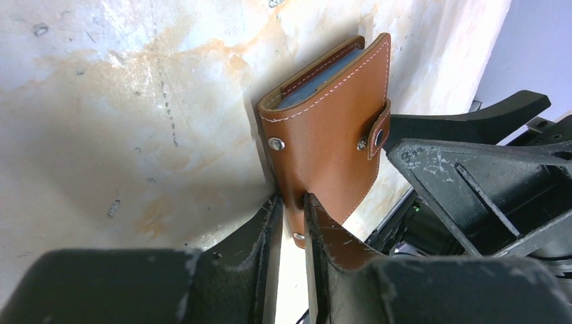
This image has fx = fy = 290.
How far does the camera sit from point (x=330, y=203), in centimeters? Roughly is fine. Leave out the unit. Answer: 17
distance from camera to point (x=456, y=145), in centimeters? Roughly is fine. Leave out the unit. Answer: 15
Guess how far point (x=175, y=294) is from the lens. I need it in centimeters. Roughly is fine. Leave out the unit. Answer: 3
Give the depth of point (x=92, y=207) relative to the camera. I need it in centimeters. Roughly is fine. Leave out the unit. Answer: 8
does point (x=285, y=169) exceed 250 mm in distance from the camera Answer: nope
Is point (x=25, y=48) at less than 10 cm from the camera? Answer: yep
